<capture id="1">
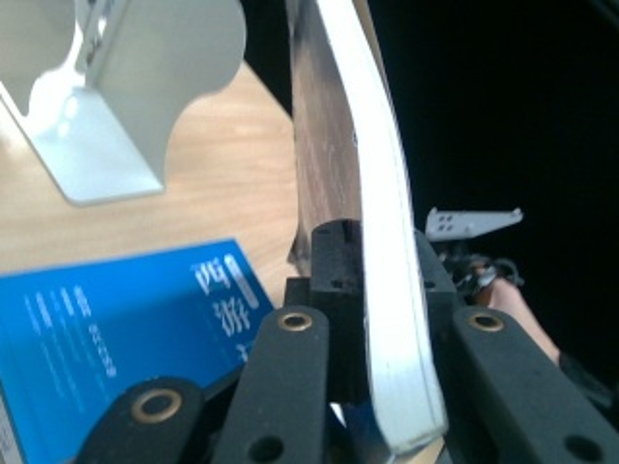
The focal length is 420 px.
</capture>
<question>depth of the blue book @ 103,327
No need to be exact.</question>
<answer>It's roughly 24 cm from the lens.</answer>
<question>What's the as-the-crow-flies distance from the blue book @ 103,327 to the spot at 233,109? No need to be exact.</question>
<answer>Best guess: 38 cm.</answer>
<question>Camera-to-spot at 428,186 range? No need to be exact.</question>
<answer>About 123 cm.</answer>
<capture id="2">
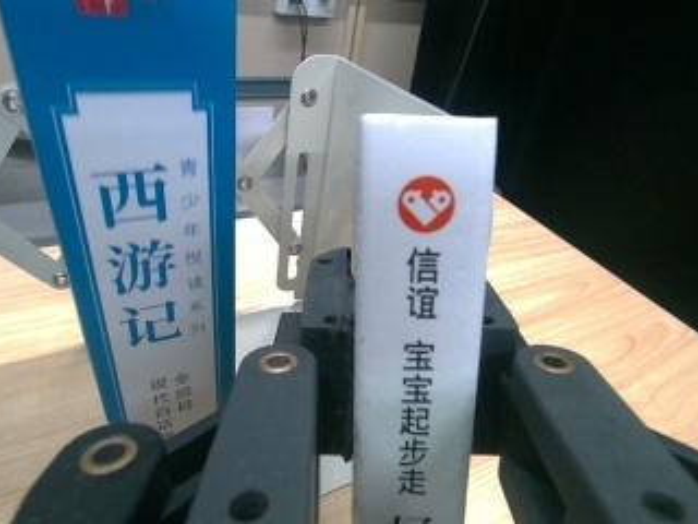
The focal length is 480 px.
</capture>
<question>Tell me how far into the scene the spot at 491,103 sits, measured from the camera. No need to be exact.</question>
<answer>Roughly 141 cm.</answer>
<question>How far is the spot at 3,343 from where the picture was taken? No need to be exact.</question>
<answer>About 27 cm from the camera.</answer>
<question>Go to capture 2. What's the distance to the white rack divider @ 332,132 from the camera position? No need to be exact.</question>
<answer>The white rack divider @ 332,132 sits about 27 cm away.</answer>
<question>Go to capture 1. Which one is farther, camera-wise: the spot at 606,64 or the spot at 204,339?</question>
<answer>The more distant is the spot at 606,64.</answer>
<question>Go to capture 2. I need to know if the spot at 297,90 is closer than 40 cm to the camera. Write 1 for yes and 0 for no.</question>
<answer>1</answer>
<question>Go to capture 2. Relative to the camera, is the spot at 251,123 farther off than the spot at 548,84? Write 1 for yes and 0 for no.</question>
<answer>1</answer>
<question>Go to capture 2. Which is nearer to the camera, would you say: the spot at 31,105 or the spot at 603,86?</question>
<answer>The closer one is the spot at 31,105.</answer>
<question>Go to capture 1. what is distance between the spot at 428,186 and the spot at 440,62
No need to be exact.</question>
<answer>My estimate is 35 cm.</answer>
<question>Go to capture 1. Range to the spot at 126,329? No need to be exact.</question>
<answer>The spot at 126,329 sits about 24 cm away.</answer>
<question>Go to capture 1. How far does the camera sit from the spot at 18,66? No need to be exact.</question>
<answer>About 31 cm from the camera.</answer>
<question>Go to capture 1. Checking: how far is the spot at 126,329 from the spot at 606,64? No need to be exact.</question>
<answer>Looks like 114 cm.</answer>
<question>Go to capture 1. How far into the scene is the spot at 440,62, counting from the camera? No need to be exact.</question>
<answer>116 cm, roughly.</answer>
